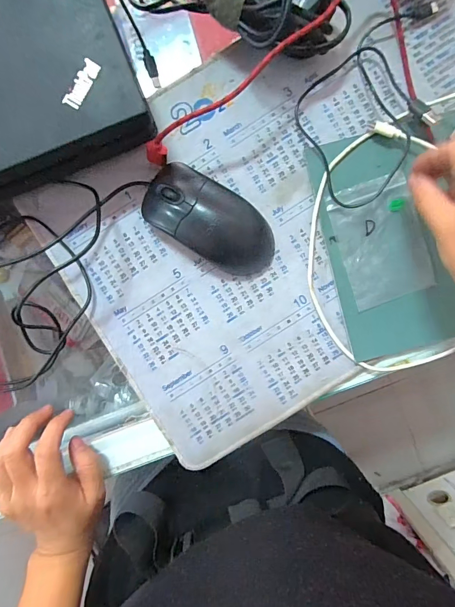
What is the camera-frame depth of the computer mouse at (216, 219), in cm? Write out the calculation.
Opposite edges: (149, 183), (272, 260)
Physical size parallel to the image plane ~ 11.7 cm
Size in the image = sqrt((272 - 149)**2 + (260 - 183)**2) = 145 px
Focal length ~ 360 px
Depth = focal length * physical size / size in the image = 360 * 11.7 / 145 = 29.0 cm
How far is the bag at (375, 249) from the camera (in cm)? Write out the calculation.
Opposite edges: (360, 183), (400, 296)
Physical size parallel to the image plane ~ 10.1 cm
Size in the image = sqrt((400 - 360)**2 + (296 - 183)**2) = 120 px
Depth = focal length * physical size / size in the image = 360 * 10.1 / 120 = 30.3 cm
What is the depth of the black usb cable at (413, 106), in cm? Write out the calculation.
Opposite edges: (301, 135), (438, 6)
Physical size parallel to the image plane ~ 15.4 cm
Size in the image = sqrt((438 - 301)**2 + (135 - 6)**2) = 188 px
Depth = focal length * physical size / size in the image = 360 * 15.4 / 188 = 29.5 cm
